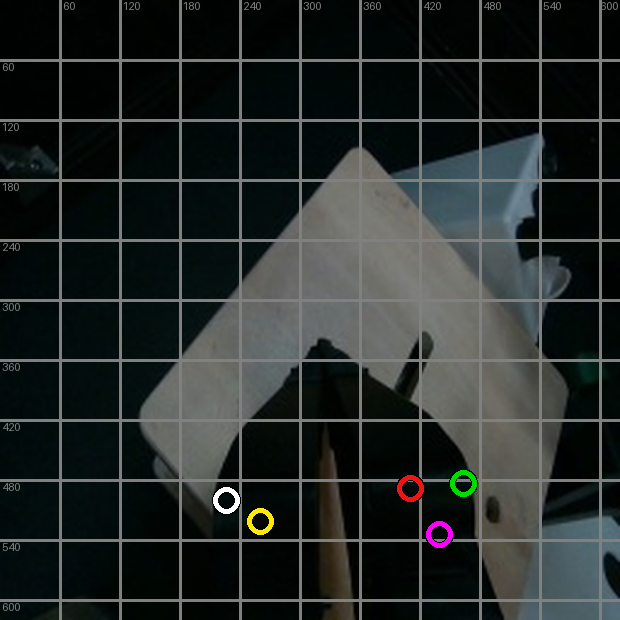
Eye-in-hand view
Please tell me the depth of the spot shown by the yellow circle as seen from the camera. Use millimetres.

Roughly 69 mm

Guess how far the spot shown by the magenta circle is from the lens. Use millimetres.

Roughly 71 mm

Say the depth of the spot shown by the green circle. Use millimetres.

Roughly 73 mm

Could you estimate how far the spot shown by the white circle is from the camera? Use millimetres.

Roughly 70 mm

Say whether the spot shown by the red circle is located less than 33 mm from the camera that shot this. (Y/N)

N

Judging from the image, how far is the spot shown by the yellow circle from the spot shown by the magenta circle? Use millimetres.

Roughly 34 mm

